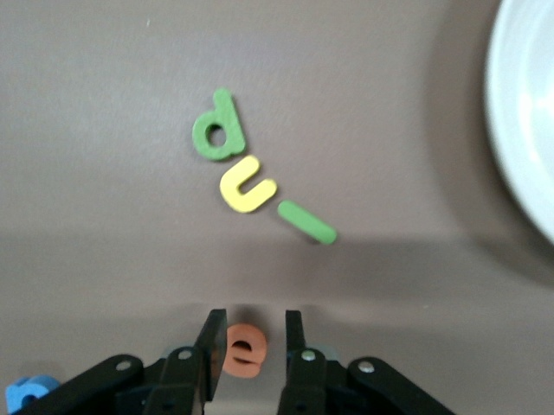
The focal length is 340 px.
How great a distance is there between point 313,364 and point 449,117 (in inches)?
5.31

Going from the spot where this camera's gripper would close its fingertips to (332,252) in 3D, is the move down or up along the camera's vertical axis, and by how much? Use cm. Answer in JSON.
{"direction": "up", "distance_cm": 3.7}

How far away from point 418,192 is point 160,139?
13.5 cm

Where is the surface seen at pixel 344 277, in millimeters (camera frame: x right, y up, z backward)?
(34, -36, -175)

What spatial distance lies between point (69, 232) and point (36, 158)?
0.042 meters

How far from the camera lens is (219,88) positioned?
0.170 metres

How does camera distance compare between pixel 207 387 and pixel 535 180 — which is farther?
pixel 535 180

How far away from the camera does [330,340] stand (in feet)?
0.582

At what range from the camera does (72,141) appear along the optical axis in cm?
17.3

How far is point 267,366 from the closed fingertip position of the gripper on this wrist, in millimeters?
30

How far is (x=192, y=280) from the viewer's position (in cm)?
17.7

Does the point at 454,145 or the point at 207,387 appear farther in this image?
the point at 454,145

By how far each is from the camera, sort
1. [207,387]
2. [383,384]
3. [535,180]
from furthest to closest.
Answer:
[535,180] > [207,387] > [383,384]

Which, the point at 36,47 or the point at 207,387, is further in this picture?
the point at 36,47

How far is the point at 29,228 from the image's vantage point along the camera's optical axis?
0.177 metres

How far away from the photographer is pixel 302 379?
10.2cm

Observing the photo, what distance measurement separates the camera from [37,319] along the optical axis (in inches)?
7.09

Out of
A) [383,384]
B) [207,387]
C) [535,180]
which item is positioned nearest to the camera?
[383,384]

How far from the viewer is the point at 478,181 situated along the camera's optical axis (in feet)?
0.553

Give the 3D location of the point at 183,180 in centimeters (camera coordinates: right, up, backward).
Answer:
(-5.0, 1.5, -17.3)

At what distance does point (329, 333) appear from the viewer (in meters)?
0.177

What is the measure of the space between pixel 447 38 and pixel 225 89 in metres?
0.114

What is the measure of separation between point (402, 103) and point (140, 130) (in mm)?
134

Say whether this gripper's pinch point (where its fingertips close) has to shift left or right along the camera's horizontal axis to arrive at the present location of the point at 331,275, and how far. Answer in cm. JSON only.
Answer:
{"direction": "right", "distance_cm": 3.8}

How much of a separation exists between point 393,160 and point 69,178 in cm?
16.8

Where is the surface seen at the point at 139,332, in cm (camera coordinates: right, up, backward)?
(-7.5, -6.7, -17.9)

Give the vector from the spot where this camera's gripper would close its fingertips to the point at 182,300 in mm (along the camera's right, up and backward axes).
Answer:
(-41, 11, -14)
